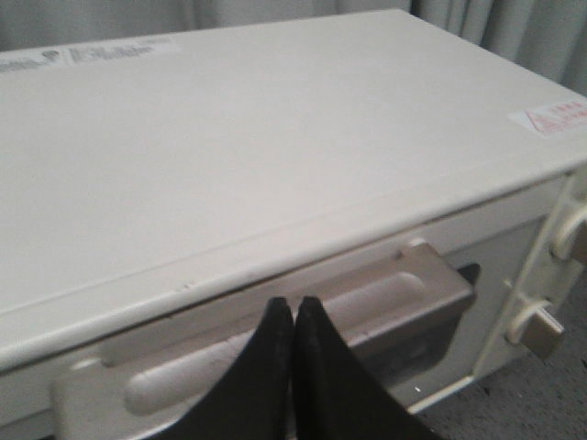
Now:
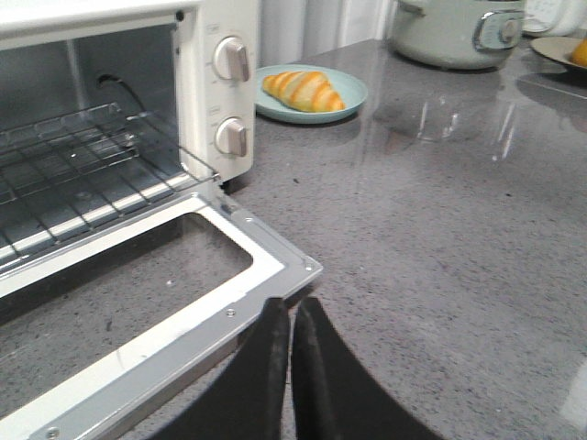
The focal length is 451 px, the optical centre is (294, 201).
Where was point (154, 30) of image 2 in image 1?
hidden
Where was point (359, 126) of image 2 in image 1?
out of view
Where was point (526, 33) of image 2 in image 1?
out of view
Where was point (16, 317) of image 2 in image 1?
out of view
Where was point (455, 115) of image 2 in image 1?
out of view
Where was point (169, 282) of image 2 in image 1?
out of view
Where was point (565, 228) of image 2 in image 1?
out of view
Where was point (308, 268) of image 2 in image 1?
out of view
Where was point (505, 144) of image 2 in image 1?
out of view
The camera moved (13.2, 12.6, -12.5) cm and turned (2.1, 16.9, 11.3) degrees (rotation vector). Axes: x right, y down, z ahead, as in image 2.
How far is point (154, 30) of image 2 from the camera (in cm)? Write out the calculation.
In image 1: hidden, so can't triangulate
Depth: about 38.8 cm
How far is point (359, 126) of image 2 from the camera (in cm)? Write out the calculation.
In image 1: out of view, so can't triangulate
Depth: about 64.9 cm
